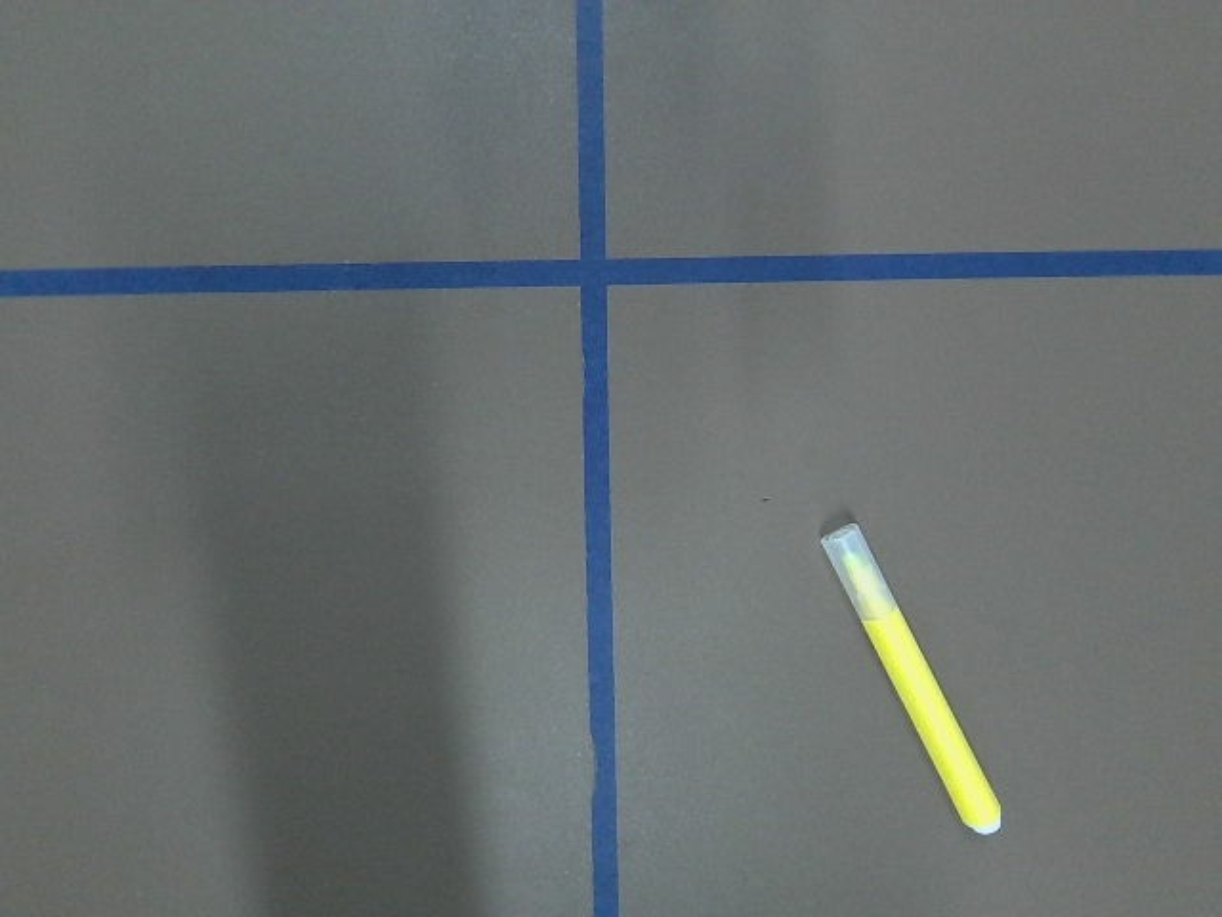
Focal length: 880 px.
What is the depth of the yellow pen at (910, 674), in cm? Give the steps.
Physical span ≈ 13.7 cm
Edge pixels: (837, 530), (991, 833)
Apparent span = √((991 - 837)² + (833 - 530)²) = 340 px
Depth = focal length × physical span / apparent span = 880 × 13.7 / 340 = 35.5 cm
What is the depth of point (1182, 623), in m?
0.35
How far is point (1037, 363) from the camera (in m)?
0.35
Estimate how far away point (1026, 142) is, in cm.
34.1
